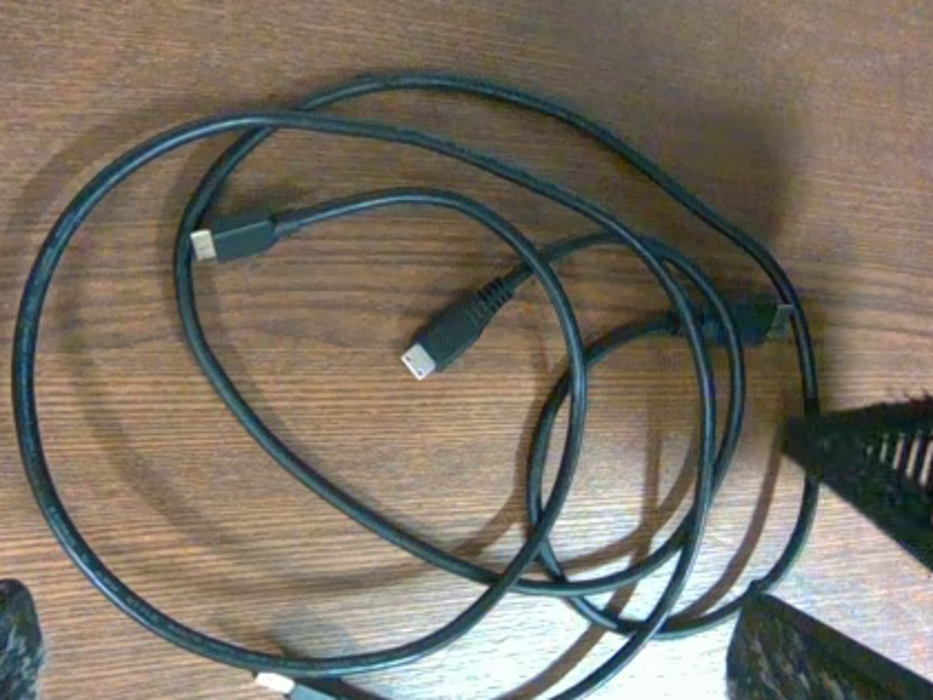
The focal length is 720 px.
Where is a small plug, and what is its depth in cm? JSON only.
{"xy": [243, 234], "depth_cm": 22.5}
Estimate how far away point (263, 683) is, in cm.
23.2
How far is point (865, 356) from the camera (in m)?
0.33
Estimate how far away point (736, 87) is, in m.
0.30
